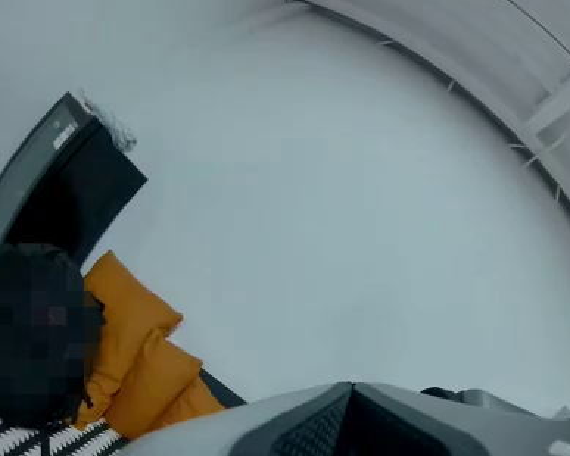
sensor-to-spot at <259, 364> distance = 0.89 meters
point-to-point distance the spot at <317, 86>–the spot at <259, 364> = 1.70 meters
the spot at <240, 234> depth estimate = 1.11 meters
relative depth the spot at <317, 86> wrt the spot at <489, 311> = 0.60 meters
